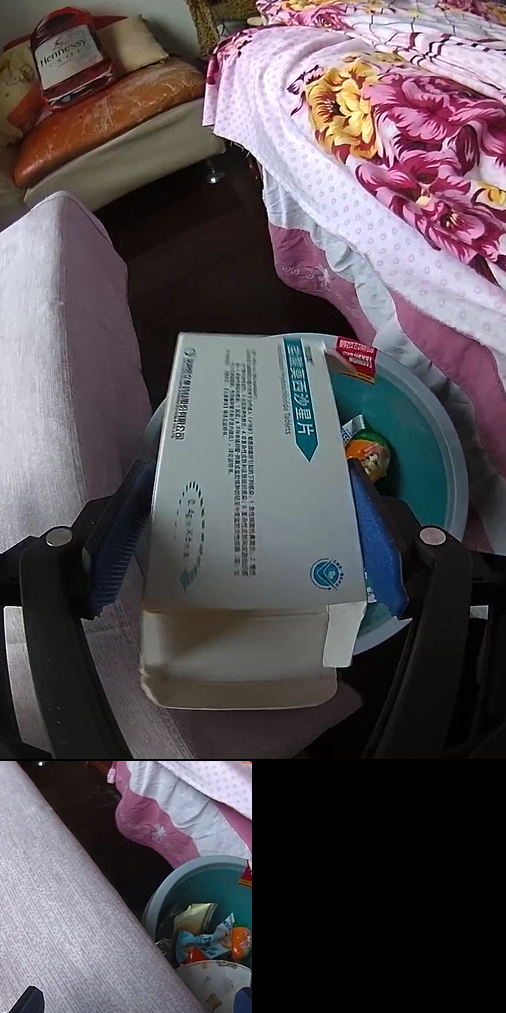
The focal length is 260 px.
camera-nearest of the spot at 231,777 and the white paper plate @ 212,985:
The white paper plate @ 212,985
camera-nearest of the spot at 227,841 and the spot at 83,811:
The spot at 227,841
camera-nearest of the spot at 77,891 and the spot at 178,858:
The spot at 77,891
